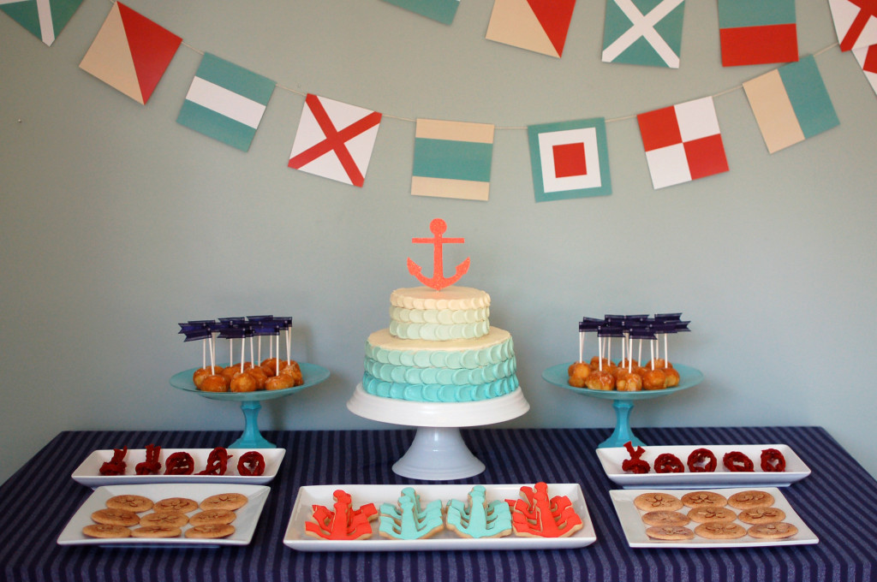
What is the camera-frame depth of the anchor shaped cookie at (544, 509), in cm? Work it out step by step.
Edges: (511, 521), (582, 521)
True span across the line of sight ≈ 10.7 cm
Span in the image = 582 - 511 = 71 px
Focal length ≈ 750 px
Depth = focal length × true span / span in the image = 750 × 10.7 / 71 = 113.0 cm
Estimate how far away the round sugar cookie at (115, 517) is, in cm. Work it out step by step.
Edges: (91, 514), (139, 519)
True span across the line of sight ≈ 7.4 cm
Span in the image = √((139 - 91)² + (519 - 514)²) = 48 px
Depth = focal length × true span / span in the image = 750 × 7.4 / 48 = 115.6 cm
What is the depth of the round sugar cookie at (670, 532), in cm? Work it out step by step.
Edges: (646, 532), (694, 532)
True span across the line of sight ≈ 7.1 cm
Span in the image = 694 - 646 = 48 px
Depth = focal length × true span / span in the image = 750 × 7.1 / 48 = 110.9 cm
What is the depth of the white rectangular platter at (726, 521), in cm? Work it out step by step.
Edges: (618, 517), (801, 518)
True span across the line of sight ≈ 27.5 cm
Span in the image = √((801 - 618)² + (518 - 517)²) = 183 px
Depth = focal length × true span / span in the image = 750 × 27.5 / 183 = 112.7 cm
